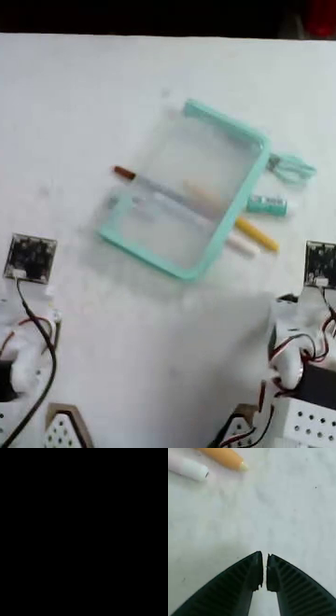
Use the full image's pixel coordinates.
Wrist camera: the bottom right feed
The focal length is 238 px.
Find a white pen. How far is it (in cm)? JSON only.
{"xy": [172, 462], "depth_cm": 16.0}
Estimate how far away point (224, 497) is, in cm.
16.2
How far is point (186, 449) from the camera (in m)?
0.17
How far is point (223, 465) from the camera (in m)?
0.17
